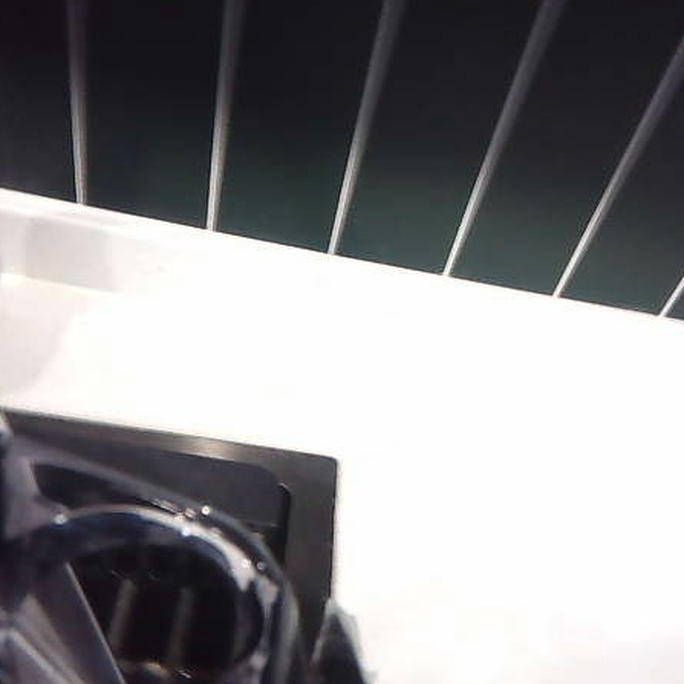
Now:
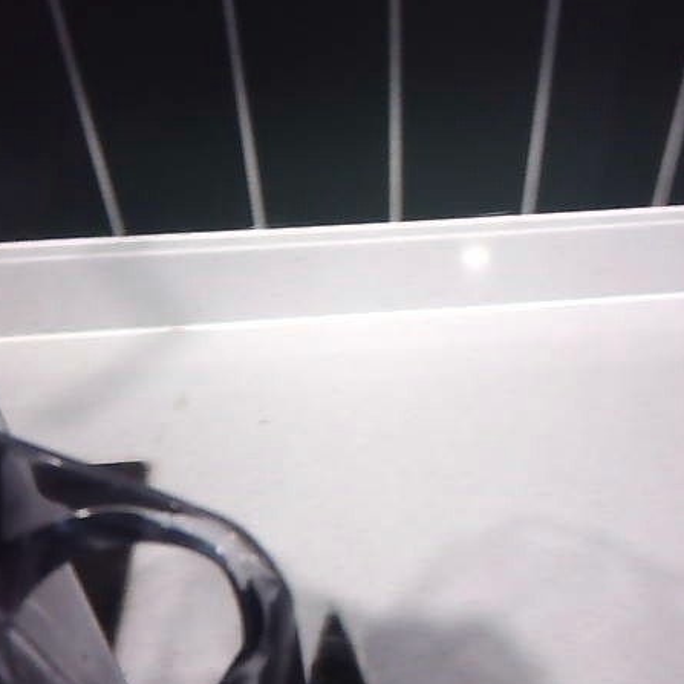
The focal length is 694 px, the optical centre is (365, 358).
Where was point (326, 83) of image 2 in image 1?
[550, 183]
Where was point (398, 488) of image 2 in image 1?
[539, 528]
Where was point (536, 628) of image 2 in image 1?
[648, 664]
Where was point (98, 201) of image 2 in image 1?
[327, 224]
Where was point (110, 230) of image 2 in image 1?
[326, 248]
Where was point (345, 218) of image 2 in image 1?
[516, 284]
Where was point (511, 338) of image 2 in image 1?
[622, 415]
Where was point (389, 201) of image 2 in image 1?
[557, 281]
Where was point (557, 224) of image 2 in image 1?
[683, 332]
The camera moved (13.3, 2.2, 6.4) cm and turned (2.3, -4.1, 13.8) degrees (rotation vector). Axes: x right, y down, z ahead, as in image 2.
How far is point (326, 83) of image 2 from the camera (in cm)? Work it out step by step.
In image 1: (550, 183)
Lens distortion: small
Without the rotation = (550, 183) rotated by (-2.3, 4.1, -13.8) degrees = (557, 164)
Disparity in x = 557 - 326 = 231 px
Pixels from centre = 557 - 365 = 192 px
Depth = (focal length * move right - pixels from centre * move ahead) / disparity = (694 * 13.3 - 192 * 6.4) / 231 = (9230.2 - 1228.8) / 231 = 8001.4 / 231 = 34.6 cm
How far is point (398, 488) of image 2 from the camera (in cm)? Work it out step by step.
In image 1: (539, 528)
Lens distortion: small
Without the rotation = (539, 528) rotated by (-2.3, 4.1, -13.8) degrees = (635, 508)
Disparity in x = 635 - 398 = 237 px
Pixels from centre = 635 - 365 = 270 px
Depth = (focal length * move right - pixels from centre * move ahead) / disparity = (694 * 13.3 - 270 * 6.4) / 237 = (9230.2 - 1728) / 237 = 7502.2 / 237 = 31.7 cm
